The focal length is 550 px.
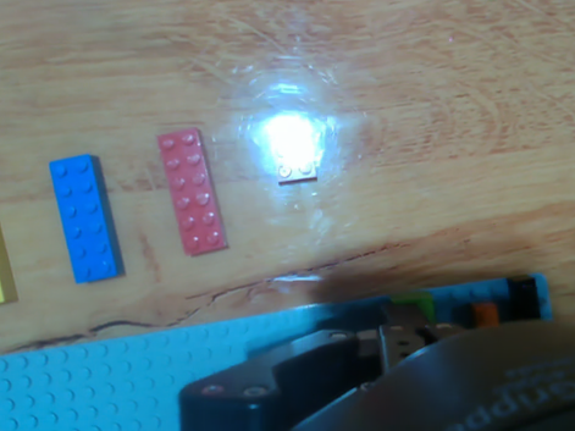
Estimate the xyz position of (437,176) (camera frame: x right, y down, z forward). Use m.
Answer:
(0.062, -0.016, 0.224)

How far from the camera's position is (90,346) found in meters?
0.222

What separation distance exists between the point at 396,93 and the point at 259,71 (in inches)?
2.22

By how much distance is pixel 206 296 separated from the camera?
0.227 m

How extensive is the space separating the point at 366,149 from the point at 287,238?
0.049 m

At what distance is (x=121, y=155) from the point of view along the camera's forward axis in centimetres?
22.8

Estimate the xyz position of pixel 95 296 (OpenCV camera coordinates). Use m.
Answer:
(-0.078, 0.033, 0.229)

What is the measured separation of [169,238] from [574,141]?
0.559 feet

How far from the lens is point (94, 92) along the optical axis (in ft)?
0.747

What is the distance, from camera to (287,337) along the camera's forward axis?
22.1 centimetres

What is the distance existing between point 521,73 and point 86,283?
0.645 feet

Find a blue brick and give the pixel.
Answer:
[82,220]

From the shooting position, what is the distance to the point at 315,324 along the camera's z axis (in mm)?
222

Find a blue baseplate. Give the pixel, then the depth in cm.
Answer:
(77, 374), 22.2 cm

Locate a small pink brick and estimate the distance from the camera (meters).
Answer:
(298, 170), 0.222 meters

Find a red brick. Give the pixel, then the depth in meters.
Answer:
[192,192], 0.219 meters

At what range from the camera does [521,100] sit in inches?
8.74

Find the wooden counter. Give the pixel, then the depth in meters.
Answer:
(503, 141), 0.222 meters

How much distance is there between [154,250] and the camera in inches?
8.97
